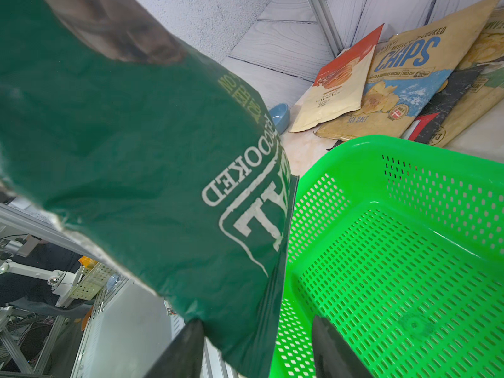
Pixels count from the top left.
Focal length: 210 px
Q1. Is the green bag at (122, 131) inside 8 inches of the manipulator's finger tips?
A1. Yes.

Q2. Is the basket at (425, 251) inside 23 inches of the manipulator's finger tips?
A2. Yes.

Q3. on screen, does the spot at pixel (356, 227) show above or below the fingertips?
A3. Above.

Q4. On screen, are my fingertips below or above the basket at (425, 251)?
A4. Below.

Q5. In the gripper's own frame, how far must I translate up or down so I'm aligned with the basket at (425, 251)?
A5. Down 2.9 inches.

